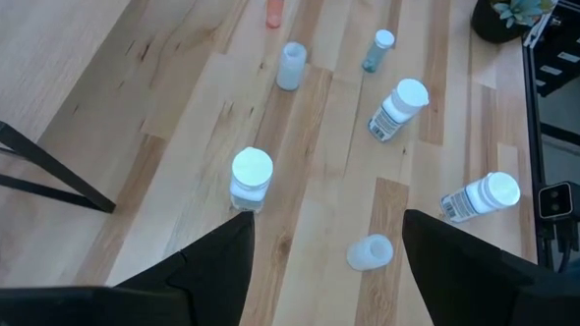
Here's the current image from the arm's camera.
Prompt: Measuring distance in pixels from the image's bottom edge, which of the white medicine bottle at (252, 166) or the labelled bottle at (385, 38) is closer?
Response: the white medicine bottle

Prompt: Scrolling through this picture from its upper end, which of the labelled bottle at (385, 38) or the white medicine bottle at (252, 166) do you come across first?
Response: the labelled bottle

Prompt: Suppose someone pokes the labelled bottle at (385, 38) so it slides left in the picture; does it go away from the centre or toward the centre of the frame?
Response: toward the centre

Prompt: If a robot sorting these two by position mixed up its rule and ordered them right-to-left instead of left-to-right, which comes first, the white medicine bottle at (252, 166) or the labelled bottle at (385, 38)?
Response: the labelled bottle

